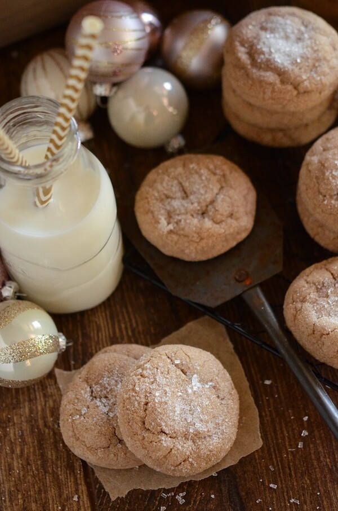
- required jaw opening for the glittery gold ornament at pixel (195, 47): 54 mm.
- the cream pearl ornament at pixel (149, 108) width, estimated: 50 mm.
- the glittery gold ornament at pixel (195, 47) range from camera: 562 mm.
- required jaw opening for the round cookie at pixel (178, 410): 70 mm.
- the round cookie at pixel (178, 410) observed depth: 472 mm.
